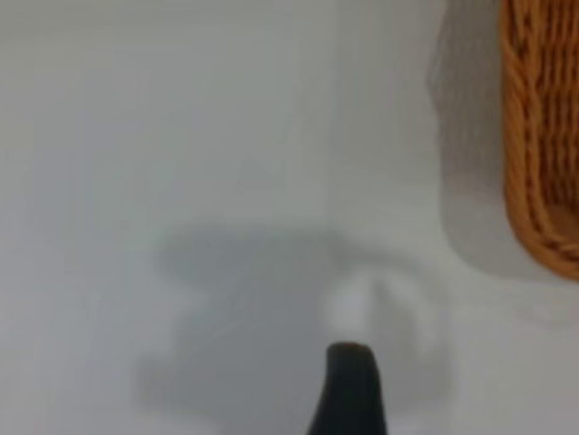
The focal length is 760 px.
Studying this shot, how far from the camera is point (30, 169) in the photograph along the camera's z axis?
421 millimetres

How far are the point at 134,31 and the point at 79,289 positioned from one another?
0.145m

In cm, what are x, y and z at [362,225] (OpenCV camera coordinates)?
(4.0, 0.4, 41.5)

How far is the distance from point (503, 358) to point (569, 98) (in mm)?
142

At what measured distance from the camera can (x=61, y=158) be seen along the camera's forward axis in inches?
16.57

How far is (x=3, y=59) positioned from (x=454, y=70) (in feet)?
0.817

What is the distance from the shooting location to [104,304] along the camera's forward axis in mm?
415

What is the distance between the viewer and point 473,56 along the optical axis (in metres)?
0.419

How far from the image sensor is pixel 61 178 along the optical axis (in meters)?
0.420

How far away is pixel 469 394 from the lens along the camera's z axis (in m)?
0.407

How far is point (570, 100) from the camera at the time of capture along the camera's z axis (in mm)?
406

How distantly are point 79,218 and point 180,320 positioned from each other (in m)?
0.079

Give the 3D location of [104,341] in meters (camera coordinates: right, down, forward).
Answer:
(-0.100, 0.067, 0.413)

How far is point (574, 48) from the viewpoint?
0.406 metres

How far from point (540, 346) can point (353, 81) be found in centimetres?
17.3

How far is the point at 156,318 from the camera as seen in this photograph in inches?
16.29

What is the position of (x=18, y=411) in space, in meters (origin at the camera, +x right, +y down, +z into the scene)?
(-0.146, 0.104, 0.412)

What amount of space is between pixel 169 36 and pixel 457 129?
0.166 m
